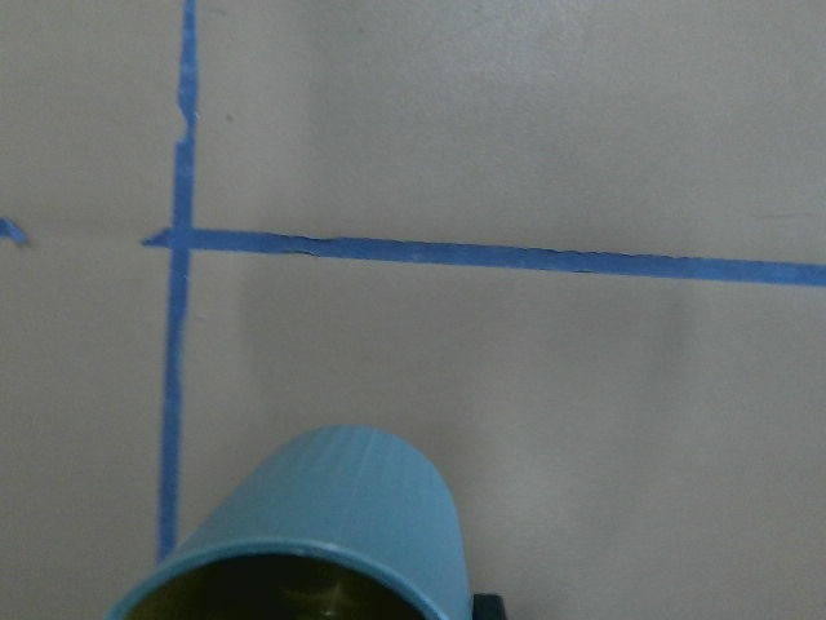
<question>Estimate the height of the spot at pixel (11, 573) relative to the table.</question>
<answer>about 0.0 cm</answer>
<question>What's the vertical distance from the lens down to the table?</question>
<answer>about 27.9 cm</answer>
